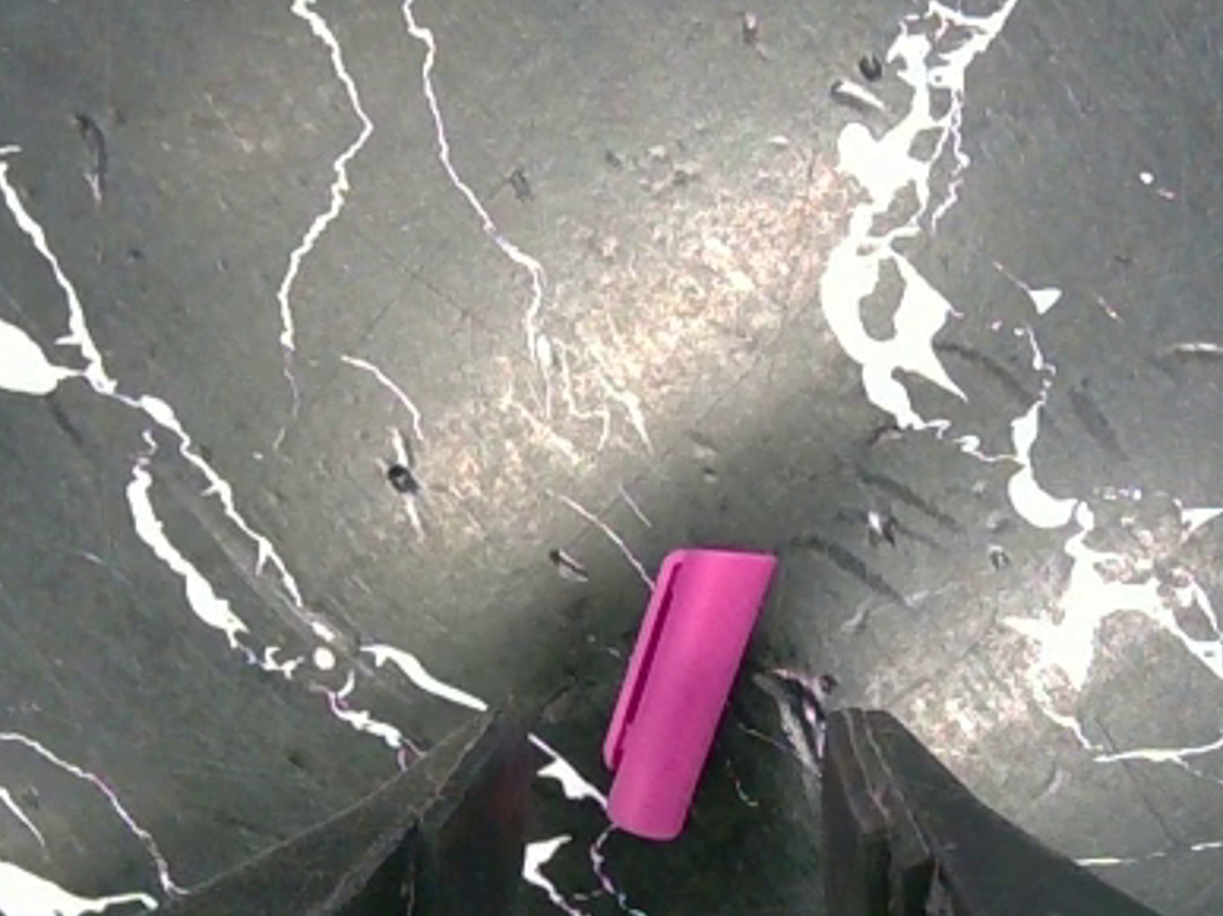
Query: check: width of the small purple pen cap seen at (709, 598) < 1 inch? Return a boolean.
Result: True
